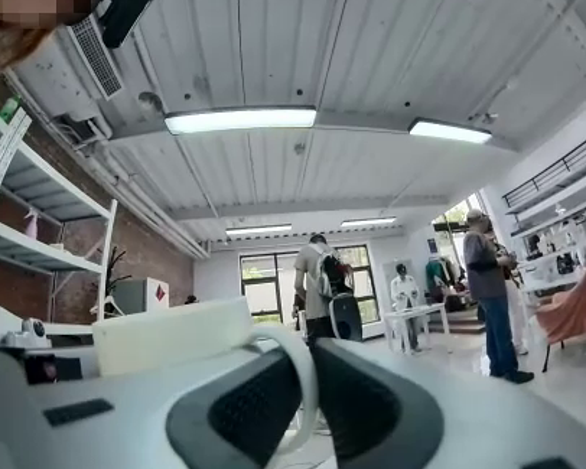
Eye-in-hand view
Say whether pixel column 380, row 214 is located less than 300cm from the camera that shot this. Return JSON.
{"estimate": false}
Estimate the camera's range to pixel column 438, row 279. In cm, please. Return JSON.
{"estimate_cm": 514.9}
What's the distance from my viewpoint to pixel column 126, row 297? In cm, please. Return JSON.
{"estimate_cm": 201.7}
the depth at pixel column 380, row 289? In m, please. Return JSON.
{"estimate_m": 5.077}
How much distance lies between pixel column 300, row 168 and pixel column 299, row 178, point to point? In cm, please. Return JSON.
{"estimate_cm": 25.8}
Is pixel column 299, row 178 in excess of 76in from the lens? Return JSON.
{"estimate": true}
